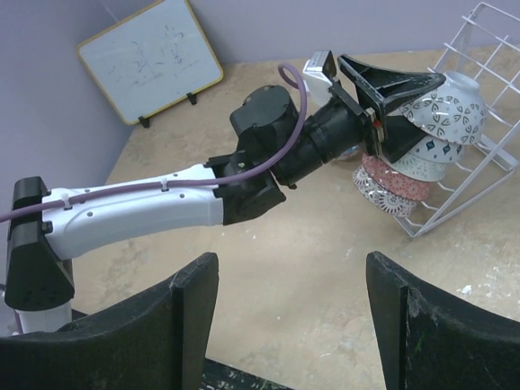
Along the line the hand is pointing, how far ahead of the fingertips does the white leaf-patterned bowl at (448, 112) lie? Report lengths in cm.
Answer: 28.6 cm
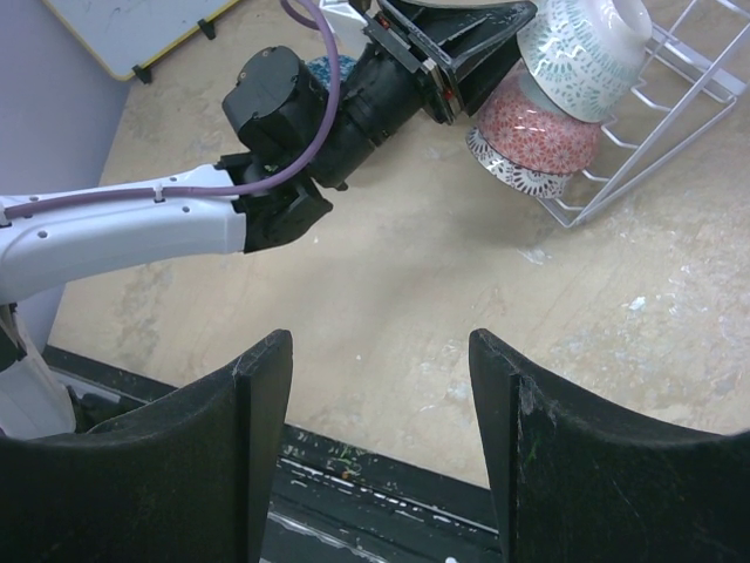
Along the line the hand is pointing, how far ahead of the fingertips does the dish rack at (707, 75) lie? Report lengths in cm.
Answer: 26.1 cm
